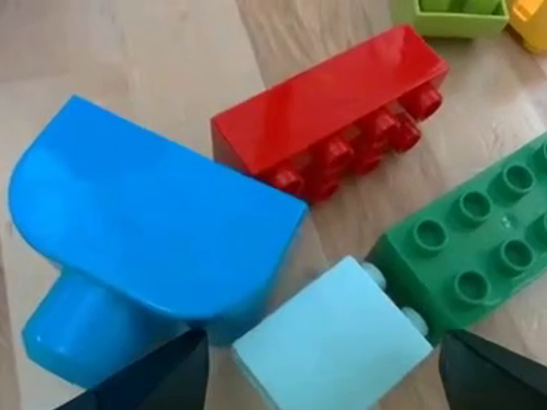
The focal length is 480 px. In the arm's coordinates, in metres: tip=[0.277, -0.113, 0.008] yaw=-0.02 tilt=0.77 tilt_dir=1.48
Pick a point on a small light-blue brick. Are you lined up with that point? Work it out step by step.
Small light-blue brick: pixel (330, 360)
Going straight down, the gripper lands at: (331, 353)
Gap right in the picture: about -0.001 m
Gap up in the picture: about -0.001 m
Picture right, in the arm's axes = (cos(yaw), sin(yaw)) = (cos(-0.02), sin(-0.02)) = (1.000, -0.020)
Picture up, in the arm's axes = (-sin(yaw), cos(yaw)) = (0.020, 1.000)
Move = gap right * picture right + gap up * picture up = -0.001 * (1.000, -0.020) + (-0.001) * (0.020, 1.000) = (-0.001, -0.001) m
Goal = tip + move = (0.277, -0.113) + (-0.001, -0.001) = (0.276, -0.114) m
Length of the move = sqrt((-0.001)^2 + (-0.001)^2) = 0.001 m
Lined up (within 0.02 m)? 0.001 < 0.02, so yes
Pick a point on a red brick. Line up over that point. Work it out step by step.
Red brick: pixel (330, 109)
Going straight down, the gripper lands at: (331, 353)
Gap right in the picture: about -0.001 m
Gap up in the picture: about 0.058 m
Picture right, in the arm's axes = (cos(yaw), sin(yaw)) = (cos(-0.02), sin(-0.02)) = (1.000, -0.020)
Picture up, in the arm's axes = (-sin(yaw), cos(yaw)) = (0.020, 1.000)
Move = gap right * picture right + gap up * picture up = -0.001 * (1.000, -0.020) + 0.058 * (0.020, 1.000) = (0.000, 0.058) m
Goal = tip + move = (0.277, -0.113) + (0.000, 0.058) = (0.277, -0.055) m
Length of the move = sqrt(0.000^2 + 0.058^2) = 0.058 m
Lined up before the move (within 0.02 m)? 0.058 >= 0.02, so no
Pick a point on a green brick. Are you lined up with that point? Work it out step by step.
Green brick: pixel (499, 227)
Going straight down, the gripper lands at: (331, 353)
Gap right in the picture: about 0.045 m
Gap up in the picture: about 0.034 m
Picture right, in the arm's axes = (cos(yaw), sin(yaw)) = (cos(-0.02), sin(-0.02)) = (1.000, -0.020)
Picture up, in the arm's axes = (-sin(yaw), cos(yaw)) = (0.020, 1.000)
Move = gap right * picture right + gap up * picture up = 0.045 * (1.000, -0.020) + 0.034 * (0.020, 1.000) = (0.046, 0.033) m
Goal = tip + move = (0.277, -0.113) + (0.046, 0.033) = (0.323, -0.080) m
Length of the move = sqrt(0.046^2 + 0.033^2) = 0.057 m
Lined up (within 0.02 m)? 0.057 >= 0.02, so no
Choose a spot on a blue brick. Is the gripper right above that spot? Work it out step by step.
Blue brick: pixel (146, 243)
Going straight down, the gripper lands at: (331, 353)
Gap right in the picture: about -0.041 m
Gap up in the picture: about 0.019 m
Picture right, in the arm's axes = (cos(yaw), sin(yaw)) = (cos(-0.02), sin(-0.02)) = (1.000, -0.020)
Picture up, in the arm's axes = (-sin(yaw), cos(yaw)) = (0.020, 1.000)
Move = gap right * picture right + gap up * picture up = -0.041 * (1.000, -0.020) + 0.019 * (0.020, 1.000) = (-0.041, 0.020) m
Goal = tip + move = (0.277, -0.113) + (-0.041, 0.020) = (0.236, -0.093) m
Length of the move = sqrt((-0.041)^2 + 0.020^2) = 0.046 m
Lined up (within 0.02 m)? 0.046 >= 0.02, so no
